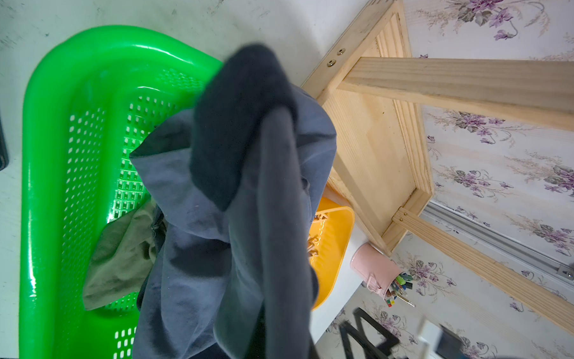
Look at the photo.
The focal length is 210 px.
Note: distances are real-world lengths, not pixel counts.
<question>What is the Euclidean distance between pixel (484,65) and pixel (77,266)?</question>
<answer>My estimate is 42.0 centimeters.</answer>
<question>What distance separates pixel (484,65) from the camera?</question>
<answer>About 19.7 centimeters from the camera.</answer>
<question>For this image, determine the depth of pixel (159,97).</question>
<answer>22.7 centimeters or so.</answer>
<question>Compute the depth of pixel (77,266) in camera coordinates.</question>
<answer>I'd estimate 20.2 centimeters.</answer>
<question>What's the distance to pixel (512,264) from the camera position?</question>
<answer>I'd estimate 66.5 centimeters.</answer>
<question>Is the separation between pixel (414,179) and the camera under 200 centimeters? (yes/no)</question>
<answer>Yes.</answer>
